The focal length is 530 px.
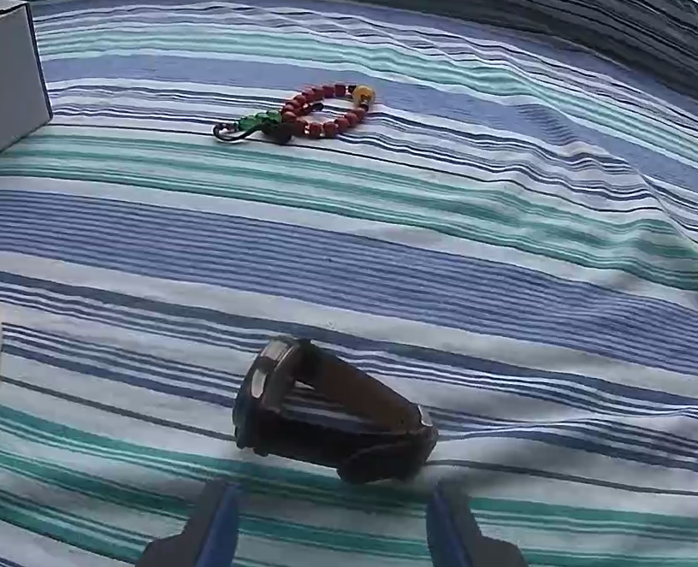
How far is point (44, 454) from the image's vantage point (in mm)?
177

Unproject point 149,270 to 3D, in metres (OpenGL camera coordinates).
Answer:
(-0.099, 0.008, -0.248)

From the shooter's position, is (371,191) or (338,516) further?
(371,191)

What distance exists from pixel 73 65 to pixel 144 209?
0.824 ft

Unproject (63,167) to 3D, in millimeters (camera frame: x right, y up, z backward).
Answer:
(-185, 82, -303)

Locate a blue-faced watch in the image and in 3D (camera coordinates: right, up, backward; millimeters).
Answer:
(330, 413), at (-6, -45, -177)

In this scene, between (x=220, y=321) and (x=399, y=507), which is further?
(x=220, y=321)

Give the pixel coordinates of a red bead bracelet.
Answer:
(313,114)

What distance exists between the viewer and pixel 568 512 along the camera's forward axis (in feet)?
0.602

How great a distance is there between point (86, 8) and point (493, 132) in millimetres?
508

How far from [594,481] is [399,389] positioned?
94 mm

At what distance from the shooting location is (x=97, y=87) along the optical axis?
37.8 centimetres

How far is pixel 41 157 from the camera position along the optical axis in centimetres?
31.0

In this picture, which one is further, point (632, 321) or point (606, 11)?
point (606, 11)

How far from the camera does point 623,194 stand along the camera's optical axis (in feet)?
1.093

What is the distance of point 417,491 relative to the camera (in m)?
0.185

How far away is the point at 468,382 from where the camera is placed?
0.721 feet

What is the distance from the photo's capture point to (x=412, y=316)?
24.4 cm

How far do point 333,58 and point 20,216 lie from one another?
0.287 m
